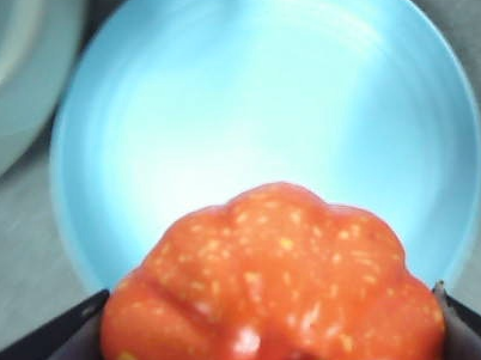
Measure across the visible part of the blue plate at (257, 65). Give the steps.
Real size ≈ 19.7 cm
Opposite edges: (56, 121), (477, 113)
Size in the image = √((477 - 56)² + (121 - 113)²) = 421 px
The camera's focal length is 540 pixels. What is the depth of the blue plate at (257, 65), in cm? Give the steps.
Distance = focal length × real size / size in the image = 540 × 19.7 / 421 = 25.3 cm
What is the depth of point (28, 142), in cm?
26.2
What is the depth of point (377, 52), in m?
0.26
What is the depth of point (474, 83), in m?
0.26
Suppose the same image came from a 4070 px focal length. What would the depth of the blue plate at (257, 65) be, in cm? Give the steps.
Distance = focal length × real size / size in the image = 4070 × 19.7 / 421 = 190.4 cm
